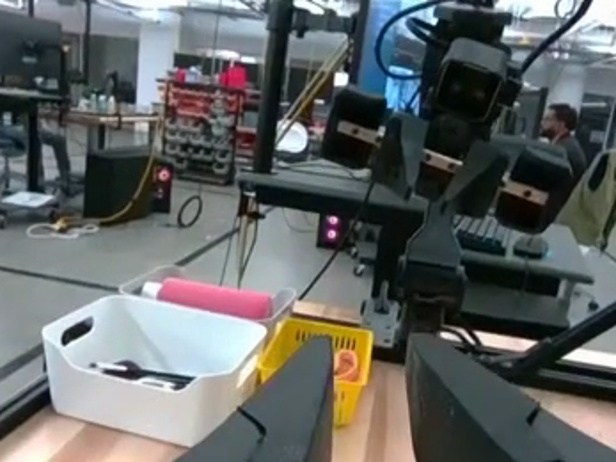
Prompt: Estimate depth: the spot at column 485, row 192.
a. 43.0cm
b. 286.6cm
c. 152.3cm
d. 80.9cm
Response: a. 43.0cm

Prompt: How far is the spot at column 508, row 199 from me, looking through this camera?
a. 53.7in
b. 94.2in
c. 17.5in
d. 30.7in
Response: c. 17.5in

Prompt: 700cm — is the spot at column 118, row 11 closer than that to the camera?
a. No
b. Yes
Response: b. Yes

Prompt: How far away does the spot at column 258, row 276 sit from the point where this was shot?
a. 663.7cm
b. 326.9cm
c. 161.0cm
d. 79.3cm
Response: b. 326.9cm

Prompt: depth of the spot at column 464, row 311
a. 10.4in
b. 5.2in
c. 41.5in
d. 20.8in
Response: c. 41.5in

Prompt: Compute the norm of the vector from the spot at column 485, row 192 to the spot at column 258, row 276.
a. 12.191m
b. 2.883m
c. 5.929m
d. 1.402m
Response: b. 2.883m

